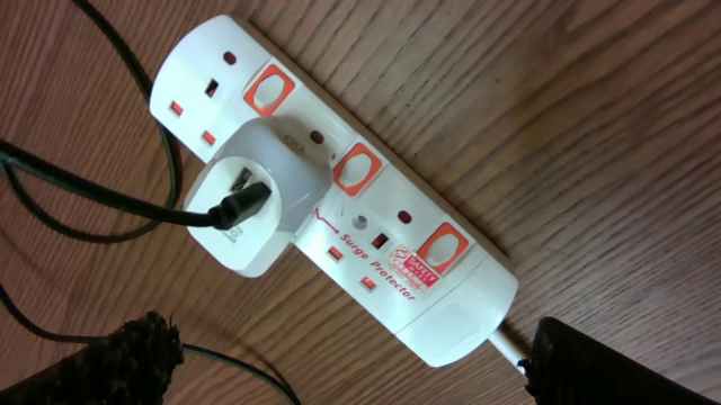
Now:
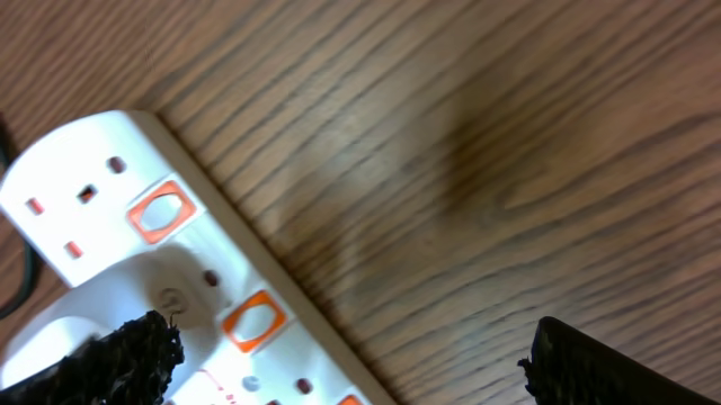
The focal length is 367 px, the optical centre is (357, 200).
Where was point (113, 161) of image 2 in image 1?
[226, 56]
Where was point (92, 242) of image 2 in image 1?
[221, 128]
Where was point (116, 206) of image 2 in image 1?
[235, 93]
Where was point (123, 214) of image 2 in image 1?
[241, 98]
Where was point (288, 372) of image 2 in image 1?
[390, 207]
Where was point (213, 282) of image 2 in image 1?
[318, 141]
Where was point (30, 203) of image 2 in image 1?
[172, 107]
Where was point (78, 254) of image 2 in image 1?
[212, 142]
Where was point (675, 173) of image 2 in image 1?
out of view
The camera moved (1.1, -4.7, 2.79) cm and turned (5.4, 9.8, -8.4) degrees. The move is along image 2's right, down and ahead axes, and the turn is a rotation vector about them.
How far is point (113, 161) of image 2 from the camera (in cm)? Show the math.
Same point in image 1: (226, 56)
Lens distortion: small
Without the rotation = (226, 56) rotated by (-5.4, -9.8, 8.4) degrees = (178, 63)
Shift in y = 63 - 161 = -98 px
Pixels from centre = 63 - 200 = -137 px
Depth = (focal length * move down - pixels from centre * move ahead) / shift = (367 * (-4.7) - (-137) * 2.79) / (-98) = (-1724.9 - (-382.23)) / (-98) = -1342.67 / (-98) = 13.7 cm
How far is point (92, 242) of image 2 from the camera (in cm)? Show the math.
Same point in image 1: (221, 128)
Lens distortion: small
Without the rotation = (221, 128) rotated by (-5.4, -9.8, 8.4) degrees = (158, 134)
Shift in y = 134 - 242 = -108 px
Pixels from centre = 134 - 200 = -66 px
Depth = (focal length * move down - pixels from centre * move ahead) / shift = (367 * (-4.7) - (-66) * 2.79) / (-108) = (-1724.9 - (-184.14)) / (-108) = -1540.76 / (-108) = 14.3 cm
